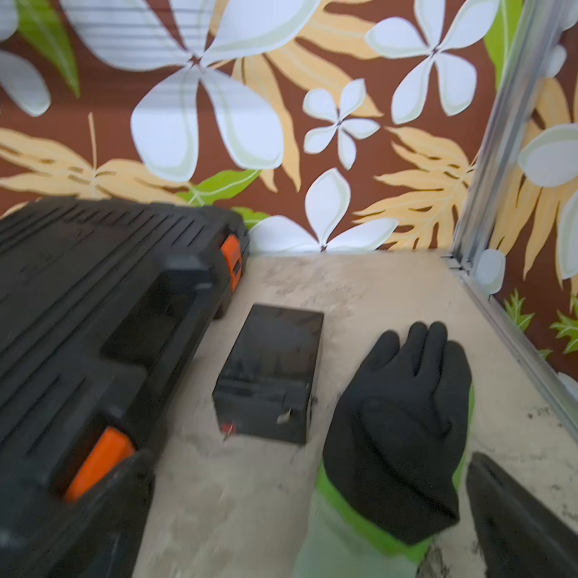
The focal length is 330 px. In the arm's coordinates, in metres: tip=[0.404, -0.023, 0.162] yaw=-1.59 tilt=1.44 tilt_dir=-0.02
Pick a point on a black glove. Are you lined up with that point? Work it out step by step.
Black glove: at (403, 426)
Spot straight below the gripper: (303, 562)
Offset right in the picture ≈ 0.072 m
Offset up in the picture ≈ 0.094 m
Picture right, in the arm's axes = (cos(yaw), sin(yaw)) = (cos(-1.59), sin(-1.59)) = (-0.019, -1.000)
Picture up, in the arm's axes = (-sin(yaw), cos(yaw)) = (1.000, -0.019)
Move = offset right × picture right + offset up × picture up = 0.072 × (-0.019, -1.000) + 0.094 × (1.000, -0.019) = (0.093, -0.074) m
Goal = tip + move = (0.404, -0.023) + (0.093, -0.074) = (0.497, -0.097) m
Length of the move = √(0.093² + (-0.074)²) = 0.119 m
Lined up (within 0.02 m)? 0.119 ≥ 0.02, so no
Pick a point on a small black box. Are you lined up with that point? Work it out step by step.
Small black box: at (268, 380)
Spot straight below the gripper: (303, 562)
Offset right in the picture ≈ -0.026 m
Offset up in the picture ≈ 0.111 m
Picture right, in the arm's axes = (cos(yaw), sin(yaw)) = (cos(-1.59), sin(-1.59)) = (-0.019, -1.000)
Picture up, in the arm's axes = (-sin(yaw), cos(yaw)) = (1.000, -0.019)
Move = offset right × picture right + offset up × picture up = -0.026 × (-0.019, -1.000) + 0.111 × (1.000, -0.019) = (0.111, 0.024) m
Goal = tip + move = (0.404, -0.023) + (0.111, 0.024) = (0.515, 0.001) m
Length of the move = √(0.111² + 0.024²) = 0.114 m
Lined up (within 0.02 m)? 0.114 ≥ 0.02, so no
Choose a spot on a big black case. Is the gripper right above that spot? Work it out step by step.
Big black case: at (18, 350)
Spot straight below the gripper: (303, 562)
Offset right in the picture ≈ -0.192 m
Offset up in the picture ≈ 0.106 m
Picture right, in the arm's axes = (cos(yaw), sin(yaw)) = (cos(-1.59), sin(-1.59)) = (-0.019, -1.000)
Picture up, in the arm's axes = (-sin(yaw), cos(yaw)) = (1.000, -0.019)
Move = offset right × picture right + offset up × picture up = -0.192 × (-0.019, -1.000) + 0.106 × (1.000, -0.019) = (0.110, 0.190) m
Goal = tip + move = (0.404, -0.023) + (0.110, 0.190) = (0.514, 0.167) m
Length of the move = √(0.110² + 0.190²) = 0.220 m
Lined up (within 0.02 m)? 0.220 ≥ 0.02, so no
